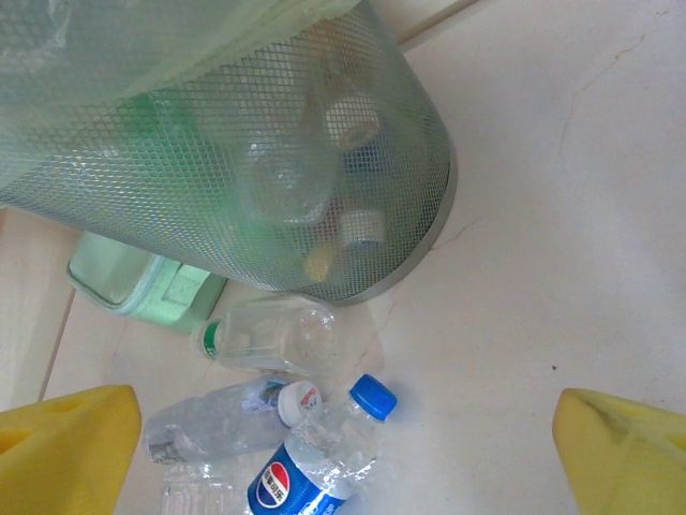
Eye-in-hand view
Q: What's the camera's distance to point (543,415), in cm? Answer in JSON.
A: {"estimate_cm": 24}
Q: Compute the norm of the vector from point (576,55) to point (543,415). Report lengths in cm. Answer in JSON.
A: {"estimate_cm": 26}
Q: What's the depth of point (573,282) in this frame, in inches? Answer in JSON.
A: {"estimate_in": 10}
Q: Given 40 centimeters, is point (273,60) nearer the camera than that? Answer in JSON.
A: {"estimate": true}
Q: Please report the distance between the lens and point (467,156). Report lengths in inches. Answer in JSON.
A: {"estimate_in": 13}
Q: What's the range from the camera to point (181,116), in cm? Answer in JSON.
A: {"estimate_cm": 17}
